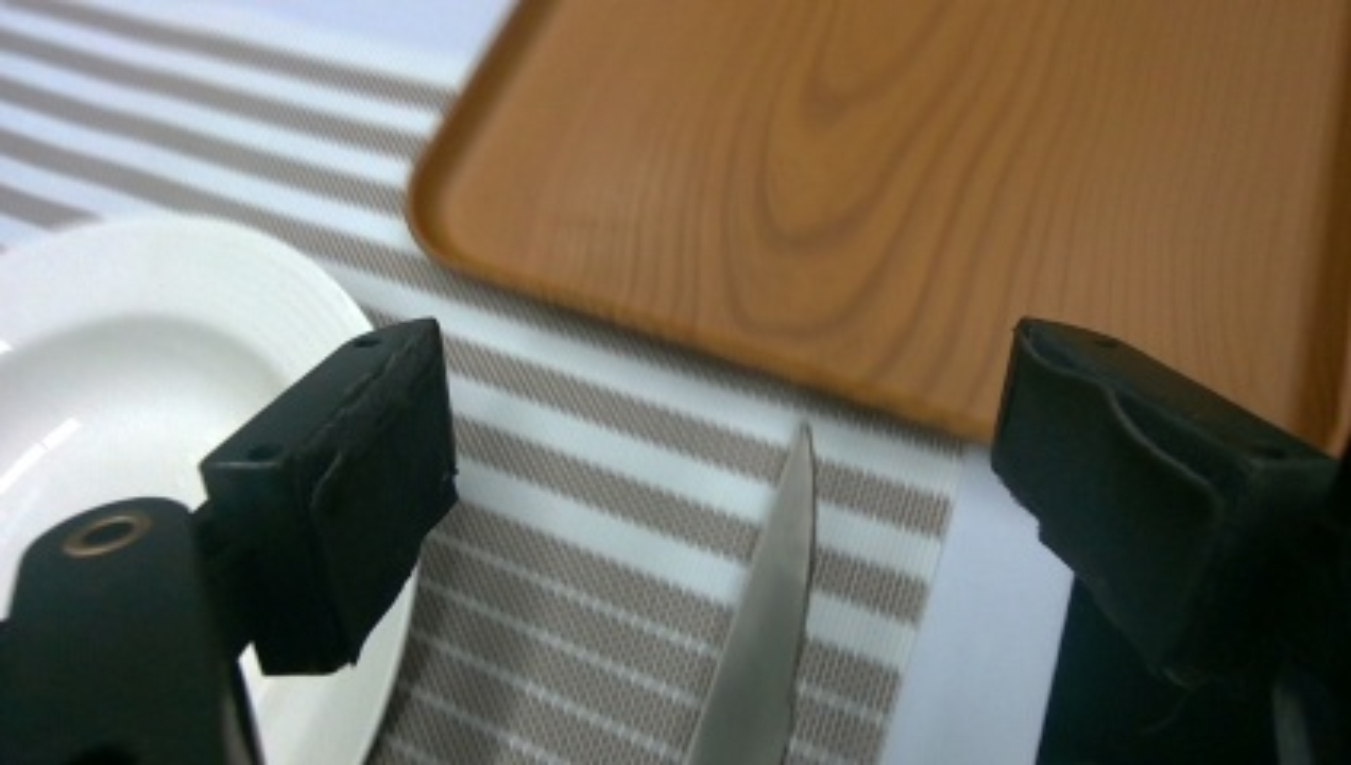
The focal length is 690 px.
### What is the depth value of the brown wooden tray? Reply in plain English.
The brown wooden tray is at a depth of 21.3 cm.

